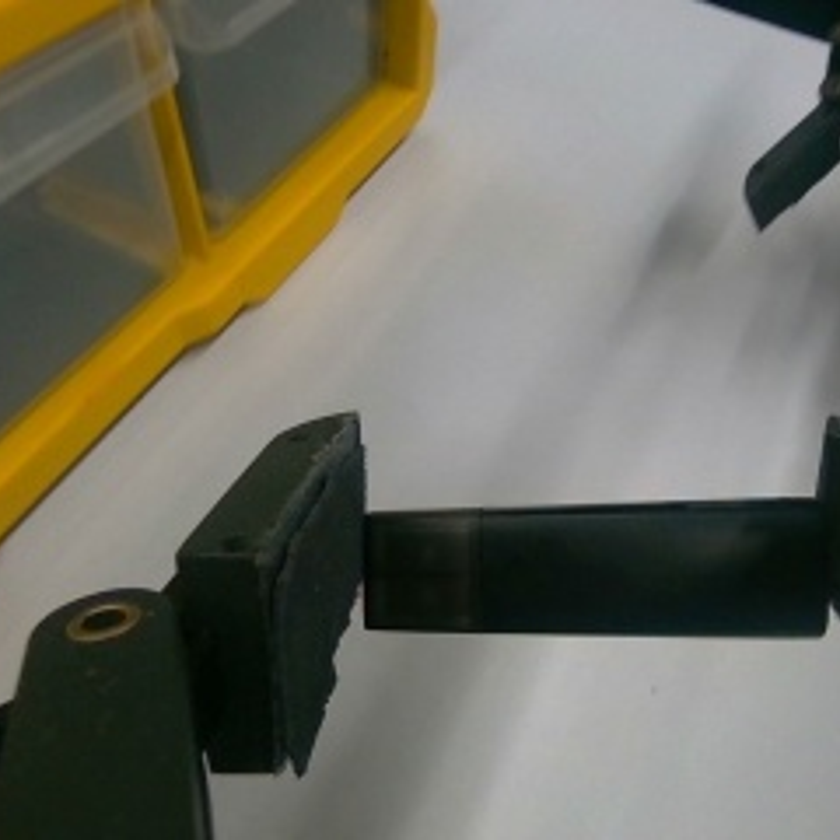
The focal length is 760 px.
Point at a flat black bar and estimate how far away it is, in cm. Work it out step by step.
Position in the image: (596, 568)
Edges: (365, 567), (827, 567)
Span in pixels = 827 − 365 = 462 px
True span ≈ 5.3 cm
Distance from the camera = focal length × true span ÷ span in pixels = 760 × 5.3 ÷ 462 = 8.7 cm
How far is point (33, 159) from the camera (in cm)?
15.3
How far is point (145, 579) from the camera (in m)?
0.201
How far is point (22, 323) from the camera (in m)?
0.183
